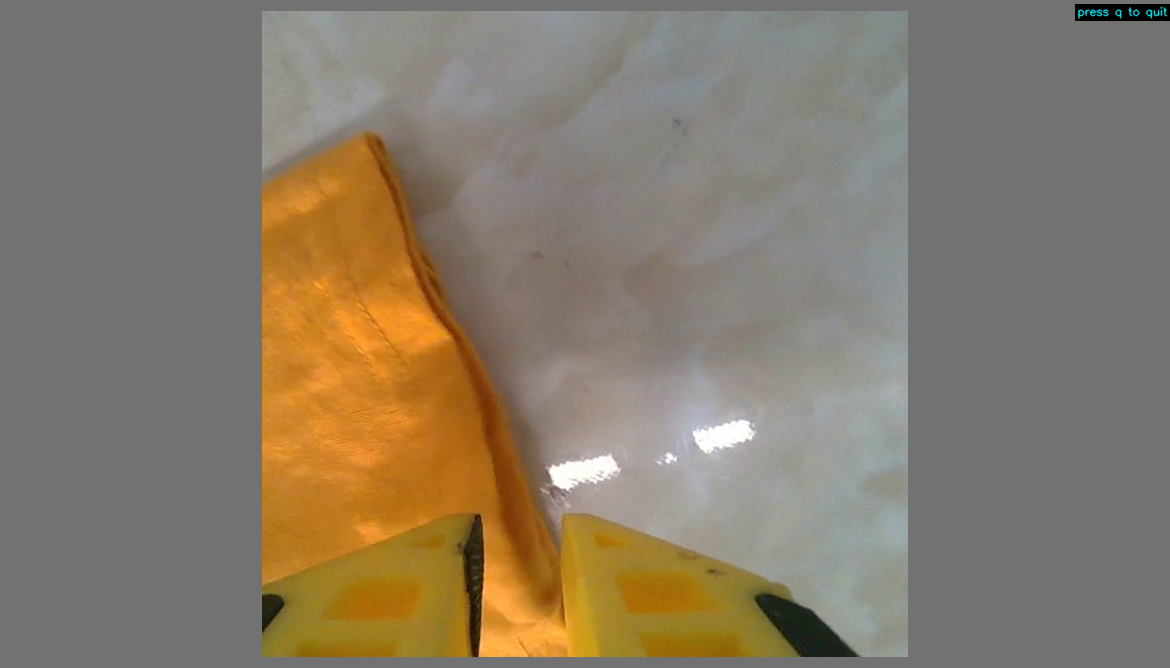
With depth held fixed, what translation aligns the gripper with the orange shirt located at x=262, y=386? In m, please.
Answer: 0.06 meters to the left and 0.01 meters up
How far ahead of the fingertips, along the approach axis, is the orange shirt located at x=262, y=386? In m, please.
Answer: 0.04 meters
